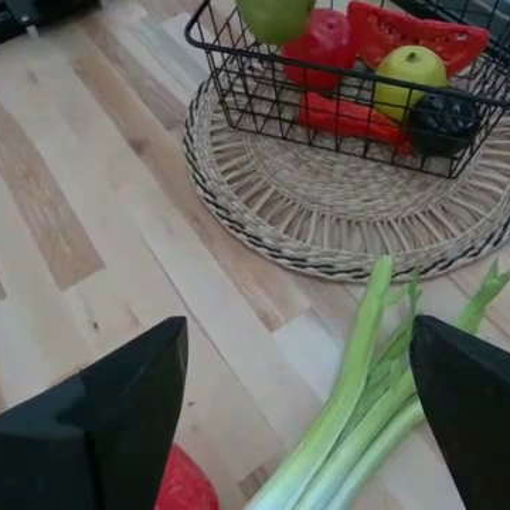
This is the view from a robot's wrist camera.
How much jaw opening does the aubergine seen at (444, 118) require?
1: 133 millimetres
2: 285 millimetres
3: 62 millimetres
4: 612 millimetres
3
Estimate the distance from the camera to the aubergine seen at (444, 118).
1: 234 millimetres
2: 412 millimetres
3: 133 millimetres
2
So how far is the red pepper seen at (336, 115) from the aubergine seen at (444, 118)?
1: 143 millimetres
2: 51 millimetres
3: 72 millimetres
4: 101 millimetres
4
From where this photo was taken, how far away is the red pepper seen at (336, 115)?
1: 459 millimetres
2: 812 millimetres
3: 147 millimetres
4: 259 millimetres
1
